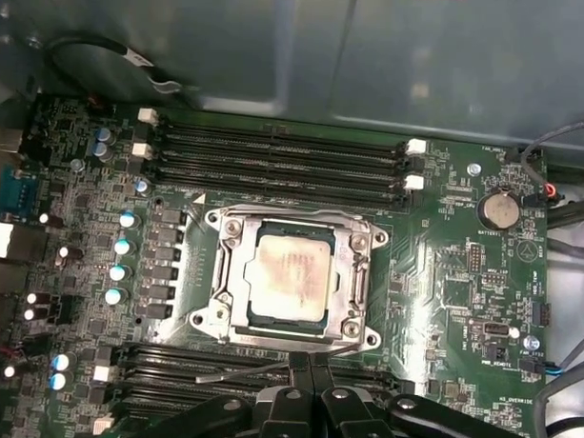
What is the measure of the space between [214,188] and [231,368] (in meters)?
0.098

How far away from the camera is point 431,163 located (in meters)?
0.221

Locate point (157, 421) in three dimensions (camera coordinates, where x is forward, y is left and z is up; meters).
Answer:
(0.189, 0.069, -0.103)

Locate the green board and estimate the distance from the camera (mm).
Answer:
(441, 278), 210 mm

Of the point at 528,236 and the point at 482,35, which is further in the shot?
the point at 528,236

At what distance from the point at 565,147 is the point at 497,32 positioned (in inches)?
4.67

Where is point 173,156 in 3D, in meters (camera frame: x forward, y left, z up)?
(0.213, 0.067, 0.035)

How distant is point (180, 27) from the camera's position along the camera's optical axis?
0.519 feet

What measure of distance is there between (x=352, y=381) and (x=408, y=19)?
0.166 m

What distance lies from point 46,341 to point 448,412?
0.196 metres

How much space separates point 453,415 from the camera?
0.099 metres

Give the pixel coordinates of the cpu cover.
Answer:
[293,223]

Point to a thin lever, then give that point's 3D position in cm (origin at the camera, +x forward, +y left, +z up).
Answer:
(213,378), at (19.3, 4.0, -8.3)

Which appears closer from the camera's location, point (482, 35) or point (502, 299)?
point (482, 35)

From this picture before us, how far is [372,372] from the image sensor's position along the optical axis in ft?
0.646

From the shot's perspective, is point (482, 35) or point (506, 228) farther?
point (506, 228)

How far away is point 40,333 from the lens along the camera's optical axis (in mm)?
196

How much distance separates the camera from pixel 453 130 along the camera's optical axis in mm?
217

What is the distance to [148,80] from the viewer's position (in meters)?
0.199

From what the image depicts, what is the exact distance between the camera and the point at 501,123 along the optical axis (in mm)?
202
